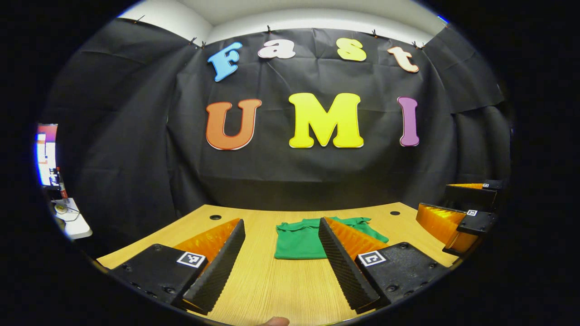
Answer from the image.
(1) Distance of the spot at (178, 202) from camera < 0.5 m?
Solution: nope
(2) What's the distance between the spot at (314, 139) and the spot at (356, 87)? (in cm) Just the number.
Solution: 42.1
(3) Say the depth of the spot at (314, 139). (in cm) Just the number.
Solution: 65.2
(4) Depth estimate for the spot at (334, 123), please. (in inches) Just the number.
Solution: 25.1
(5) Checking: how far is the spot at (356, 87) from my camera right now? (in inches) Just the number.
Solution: 24.4
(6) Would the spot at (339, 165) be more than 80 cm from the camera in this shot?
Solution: nope
